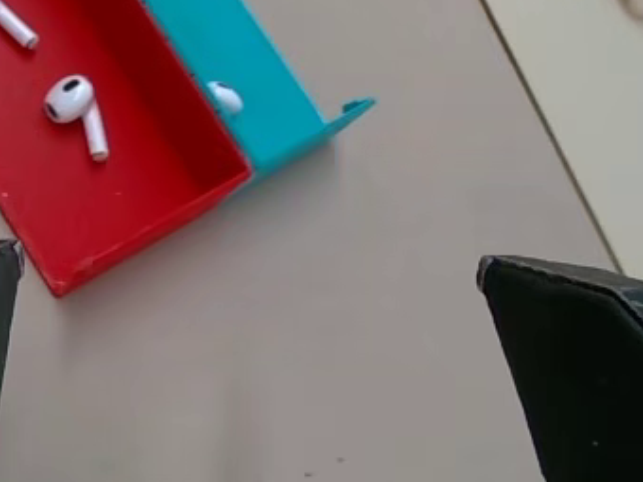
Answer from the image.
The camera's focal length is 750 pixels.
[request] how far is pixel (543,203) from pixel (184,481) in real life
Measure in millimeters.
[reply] 242 millimeters
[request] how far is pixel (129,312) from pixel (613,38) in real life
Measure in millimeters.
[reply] 390 millimeters
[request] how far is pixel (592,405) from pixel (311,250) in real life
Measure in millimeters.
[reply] 217 millimeters
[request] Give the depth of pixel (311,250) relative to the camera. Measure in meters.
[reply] 0.298 meters
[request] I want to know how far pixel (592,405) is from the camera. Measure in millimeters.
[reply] 83 millimeters
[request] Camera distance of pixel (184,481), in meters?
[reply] 0.236 meters
